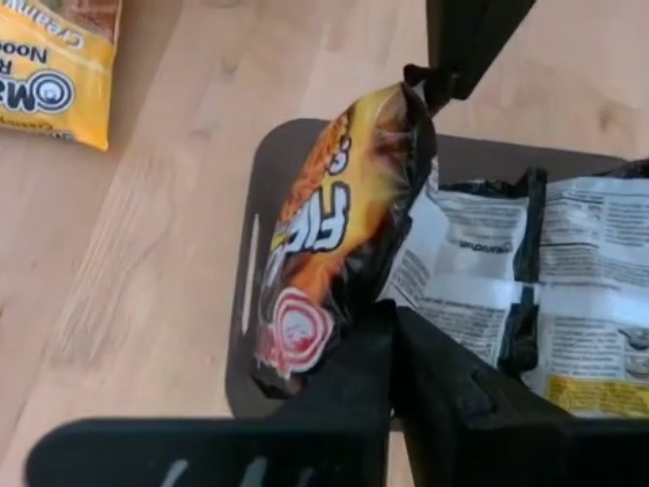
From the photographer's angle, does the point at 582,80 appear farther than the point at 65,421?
Yes

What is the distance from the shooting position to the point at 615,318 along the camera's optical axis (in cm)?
16.4

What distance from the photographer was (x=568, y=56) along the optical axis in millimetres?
307

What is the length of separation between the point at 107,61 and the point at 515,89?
26.2 centimetres

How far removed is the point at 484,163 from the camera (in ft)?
0.94

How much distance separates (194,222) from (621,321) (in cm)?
22.6

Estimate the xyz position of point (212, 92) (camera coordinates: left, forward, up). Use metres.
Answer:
(0.071, 0.287, 0.097)

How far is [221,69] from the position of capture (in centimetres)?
29.0

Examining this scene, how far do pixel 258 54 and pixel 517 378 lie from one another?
0.816 ft

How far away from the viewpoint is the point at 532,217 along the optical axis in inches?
7.39

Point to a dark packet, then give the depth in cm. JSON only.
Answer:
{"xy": [330, 244], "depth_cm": 11.3}

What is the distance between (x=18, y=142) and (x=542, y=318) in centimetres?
30.5

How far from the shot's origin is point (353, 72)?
0.29 metres

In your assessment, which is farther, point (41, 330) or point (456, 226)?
point (41, 330)

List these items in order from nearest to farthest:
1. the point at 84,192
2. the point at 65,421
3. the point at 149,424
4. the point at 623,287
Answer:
1. the point at 149,424
2. the point at 623,287
3. the point at 65,421
4. the point at 84,192

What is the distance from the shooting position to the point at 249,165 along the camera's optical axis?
27.8 centimetres

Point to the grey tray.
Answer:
[248, 337]

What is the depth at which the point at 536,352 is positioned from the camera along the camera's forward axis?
0.17 meters

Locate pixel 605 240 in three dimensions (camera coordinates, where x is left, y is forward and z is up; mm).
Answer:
(-119, 177, 1)
